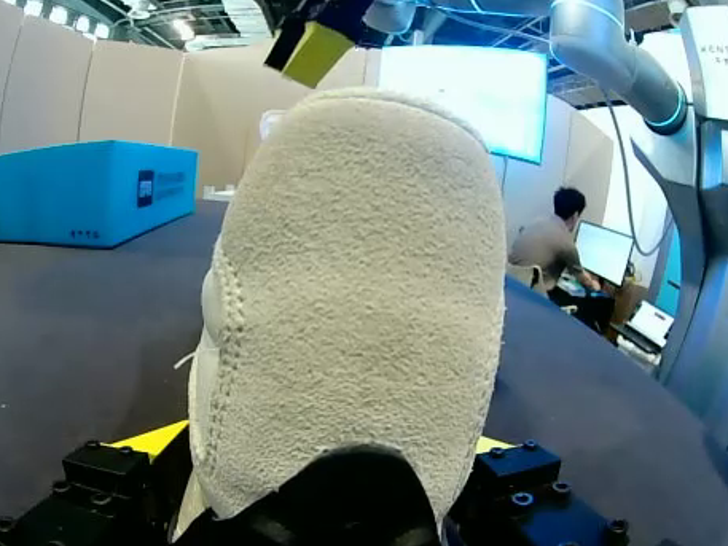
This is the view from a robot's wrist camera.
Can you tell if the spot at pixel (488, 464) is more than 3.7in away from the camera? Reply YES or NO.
NO
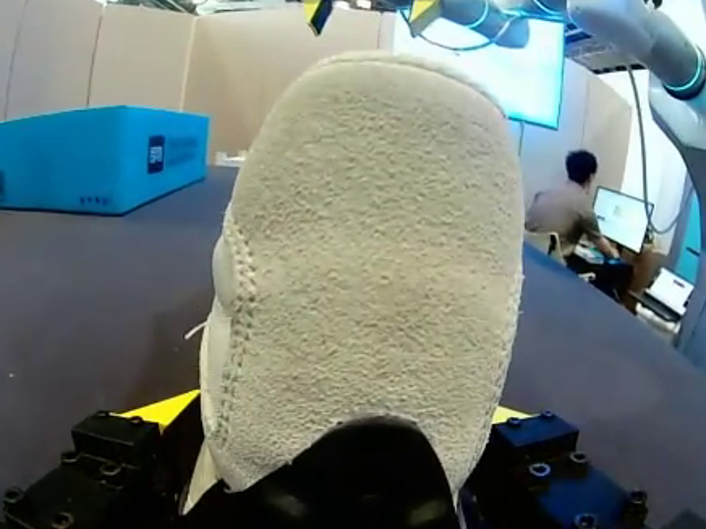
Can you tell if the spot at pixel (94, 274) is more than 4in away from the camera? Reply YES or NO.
YES
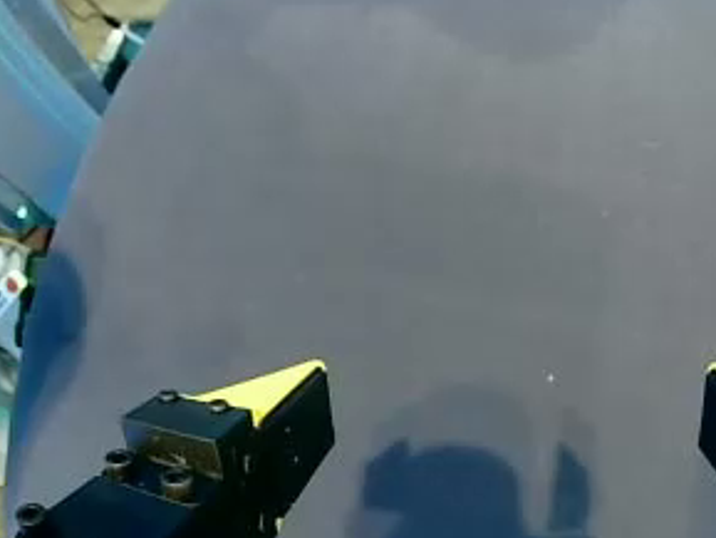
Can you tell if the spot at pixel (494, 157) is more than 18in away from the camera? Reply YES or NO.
NO
